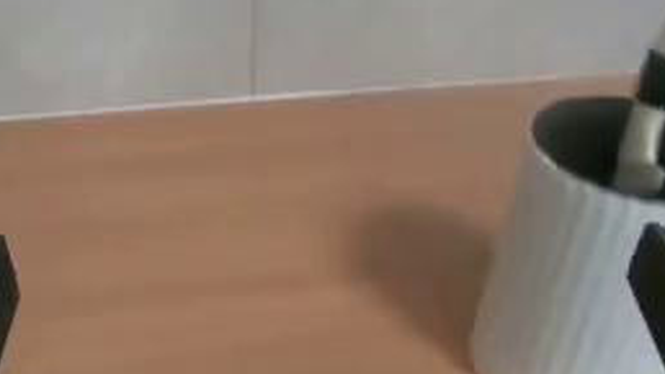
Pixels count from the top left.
From where the picture was taken, the point at 470,210 is about 83 cm away.
The distance between the camera and the point at 104,318 comes out to 64 cm.
Given the point at 125,349 and the point at 259,132, the farther one from the lens is the point at 259,132.
Looking through the camera, the point at 519,117 is about 102 cm away.
The point at 375,76 appears at a camera distance of 106 cm.
